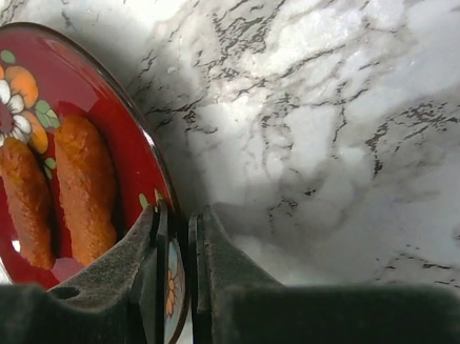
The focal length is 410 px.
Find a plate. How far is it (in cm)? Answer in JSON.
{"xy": [31, 78], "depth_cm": 17.4}
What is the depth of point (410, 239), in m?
0.114
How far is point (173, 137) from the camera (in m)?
0.156
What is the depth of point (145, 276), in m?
0.086
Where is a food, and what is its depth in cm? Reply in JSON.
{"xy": [27, 195], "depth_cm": 18.2}
